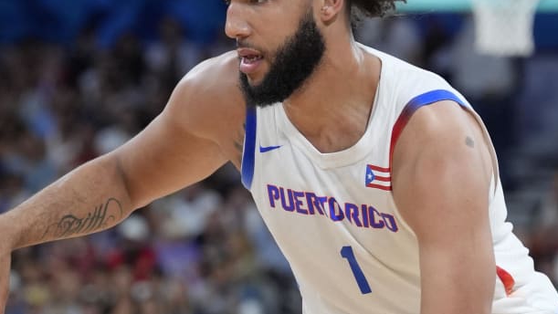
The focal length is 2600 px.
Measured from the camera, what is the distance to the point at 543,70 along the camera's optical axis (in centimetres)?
3104

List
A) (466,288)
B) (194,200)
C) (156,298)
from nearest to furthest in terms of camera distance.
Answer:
(466,288), (156,298), (194,200)

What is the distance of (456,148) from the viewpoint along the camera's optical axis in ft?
22.2

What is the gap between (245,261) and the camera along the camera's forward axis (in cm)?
2375

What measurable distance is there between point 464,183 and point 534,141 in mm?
22734

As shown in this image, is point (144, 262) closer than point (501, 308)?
No

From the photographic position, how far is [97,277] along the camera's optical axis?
23125 millimetres

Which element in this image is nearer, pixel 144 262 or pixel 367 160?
pixel 367 160

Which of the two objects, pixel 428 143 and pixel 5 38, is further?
pixel 5 38

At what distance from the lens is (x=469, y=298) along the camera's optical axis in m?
6.52

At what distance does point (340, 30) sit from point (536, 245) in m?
15.4

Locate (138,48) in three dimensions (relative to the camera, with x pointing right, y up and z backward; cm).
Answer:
(-161, 124, -2978)

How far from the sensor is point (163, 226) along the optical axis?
25.0 m

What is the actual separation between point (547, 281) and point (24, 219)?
1568mm

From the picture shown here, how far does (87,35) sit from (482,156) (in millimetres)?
24115

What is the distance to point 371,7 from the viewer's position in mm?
7585

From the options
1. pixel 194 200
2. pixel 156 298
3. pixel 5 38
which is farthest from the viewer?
pixel 5 38

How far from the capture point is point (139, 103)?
28.4m

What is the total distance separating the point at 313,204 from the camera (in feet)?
24.0

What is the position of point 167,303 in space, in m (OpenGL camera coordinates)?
(-0.94, -1.23, -21.94)

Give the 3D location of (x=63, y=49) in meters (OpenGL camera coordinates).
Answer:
(-2.58, 1.28, -31.10)

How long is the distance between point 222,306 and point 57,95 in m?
7.67

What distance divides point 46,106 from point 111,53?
1.14 m
